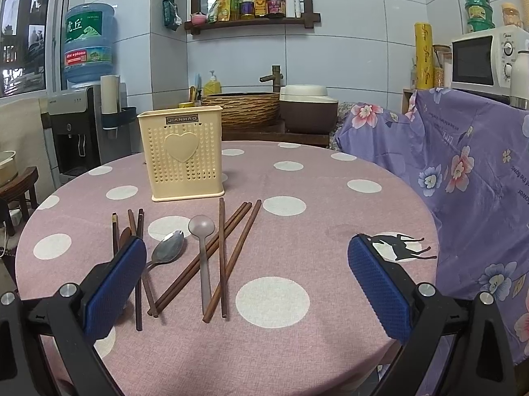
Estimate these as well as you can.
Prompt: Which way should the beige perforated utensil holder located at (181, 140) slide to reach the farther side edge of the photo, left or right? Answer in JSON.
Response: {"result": "right"}

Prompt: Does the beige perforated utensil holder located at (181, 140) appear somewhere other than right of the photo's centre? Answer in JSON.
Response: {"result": "yes"}

